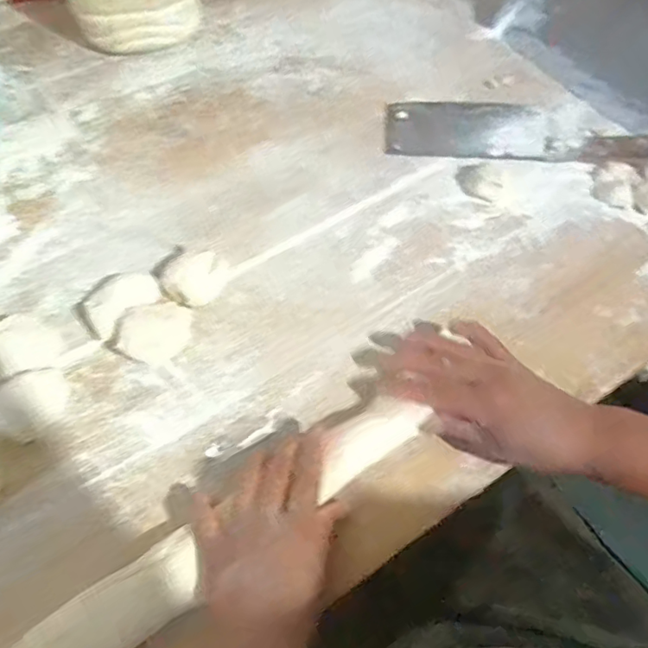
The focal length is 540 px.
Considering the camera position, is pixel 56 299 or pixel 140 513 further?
pixel 56 299

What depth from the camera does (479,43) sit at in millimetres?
728

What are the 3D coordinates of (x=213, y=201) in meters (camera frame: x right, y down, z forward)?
(-0.113, -0.126, 0.578)

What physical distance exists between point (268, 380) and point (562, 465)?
248mm

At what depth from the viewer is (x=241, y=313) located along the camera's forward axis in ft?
1.676

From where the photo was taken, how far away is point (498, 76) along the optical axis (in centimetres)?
69.2

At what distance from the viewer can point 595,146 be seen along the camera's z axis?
1.924ft

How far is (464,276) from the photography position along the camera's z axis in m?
0.526

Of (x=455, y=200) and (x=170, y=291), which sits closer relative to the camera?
(x=170, y=291)

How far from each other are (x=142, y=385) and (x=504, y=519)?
35.1 centimetres

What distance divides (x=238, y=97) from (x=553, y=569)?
61.7 cm

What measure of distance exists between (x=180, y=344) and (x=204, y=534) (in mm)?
180

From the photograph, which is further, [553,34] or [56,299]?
[553,34]

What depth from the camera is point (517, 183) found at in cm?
56.8

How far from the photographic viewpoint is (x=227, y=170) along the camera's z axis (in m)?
0.607

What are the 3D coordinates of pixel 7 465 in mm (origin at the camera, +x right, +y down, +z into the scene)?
(-243, 110, 433)

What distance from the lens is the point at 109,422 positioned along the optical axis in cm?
45.9

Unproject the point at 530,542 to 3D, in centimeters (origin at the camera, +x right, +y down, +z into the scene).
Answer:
(19.0, 20.1, 47.8)

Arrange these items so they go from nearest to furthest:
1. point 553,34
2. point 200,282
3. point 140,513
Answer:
point 140,513 → point 200,282 → point 553,34

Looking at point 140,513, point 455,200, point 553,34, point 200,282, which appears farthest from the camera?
point 553,34

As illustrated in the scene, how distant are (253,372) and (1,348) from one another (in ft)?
0.678

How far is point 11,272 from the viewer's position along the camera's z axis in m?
0.534

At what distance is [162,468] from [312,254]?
241 mm
